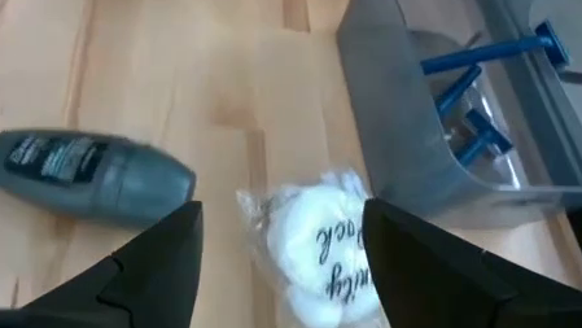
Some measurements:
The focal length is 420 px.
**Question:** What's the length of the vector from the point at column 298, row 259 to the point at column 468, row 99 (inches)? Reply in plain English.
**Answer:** Best guess: 8.4 inches.

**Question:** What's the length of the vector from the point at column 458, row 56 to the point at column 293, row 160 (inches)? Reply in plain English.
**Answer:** Best guess: 6.0 inches.

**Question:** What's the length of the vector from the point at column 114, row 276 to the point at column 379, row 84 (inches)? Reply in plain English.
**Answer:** Best guess: 9.4 inches.

